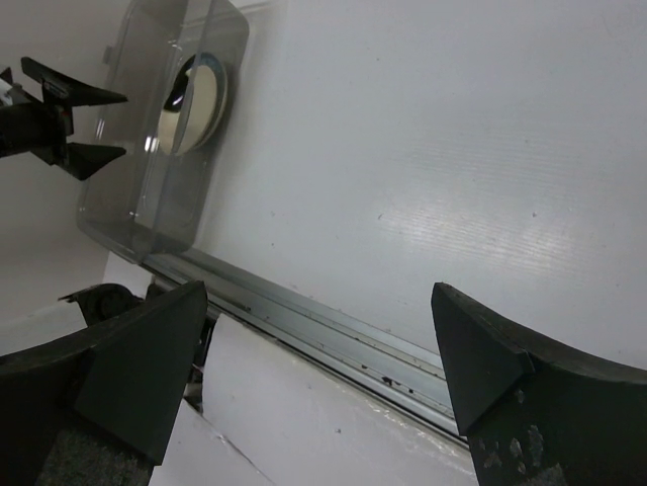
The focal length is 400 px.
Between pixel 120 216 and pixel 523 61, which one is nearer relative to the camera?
pixel 523 61

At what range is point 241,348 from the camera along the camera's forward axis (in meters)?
0.508

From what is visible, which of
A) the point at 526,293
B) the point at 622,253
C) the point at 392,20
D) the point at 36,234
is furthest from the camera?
the point at 36,234

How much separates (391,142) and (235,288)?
0.293 metres

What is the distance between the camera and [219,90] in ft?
1.913

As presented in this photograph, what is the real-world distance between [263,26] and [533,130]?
17.24 inches

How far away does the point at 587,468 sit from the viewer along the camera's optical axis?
0.205 ft

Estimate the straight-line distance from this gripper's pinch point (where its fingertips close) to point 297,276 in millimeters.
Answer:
326

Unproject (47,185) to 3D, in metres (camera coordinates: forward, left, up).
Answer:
(0.703, 0.512, 0.097)

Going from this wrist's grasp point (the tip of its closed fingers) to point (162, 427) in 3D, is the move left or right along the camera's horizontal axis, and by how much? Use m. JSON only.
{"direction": "left", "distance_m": 0.043}

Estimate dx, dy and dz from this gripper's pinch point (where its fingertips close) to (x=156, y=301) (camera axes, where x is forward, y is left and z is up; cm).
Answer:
(-3.3, 4.6, 0.1)

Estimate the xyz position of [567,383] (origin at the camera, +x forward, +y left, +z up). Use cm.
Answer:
(6.3, -3.8, -2.3)

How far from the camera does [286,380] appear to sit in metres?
0.453

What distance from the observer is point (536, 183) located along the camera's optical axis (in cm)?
31.8

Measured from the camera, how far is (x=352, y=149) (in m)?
0.444

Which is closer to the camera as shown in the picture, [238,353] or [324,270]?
[324,270]

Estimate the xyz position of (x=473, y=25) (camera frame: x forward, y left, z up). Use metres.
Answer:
(0.370, -0.133, 0.202)

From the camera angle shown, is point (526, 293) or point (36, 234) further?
point (36, 234)

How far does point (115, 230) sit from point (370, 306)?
541 mm

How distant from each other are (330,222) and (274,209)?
0.098m

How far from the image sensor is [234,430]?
0.506 meters

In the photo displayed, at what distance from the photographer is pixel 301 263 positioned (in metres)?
0.471

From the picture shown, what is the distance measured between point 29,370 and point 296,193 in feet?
1.418

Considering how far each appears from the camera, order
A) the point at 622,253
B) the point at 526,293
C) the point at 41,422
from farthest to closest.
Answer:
the point at 526,293
the point at 622,253
the point at 41,422

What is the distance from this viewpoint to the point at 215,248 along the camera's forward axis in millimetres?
586

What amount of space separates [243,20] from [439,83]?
0.358 metres

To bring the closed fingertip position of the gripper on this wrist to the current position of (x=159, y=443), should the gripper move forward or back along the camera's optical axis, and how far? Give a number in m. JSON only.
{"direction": "back", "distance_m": 0.039}
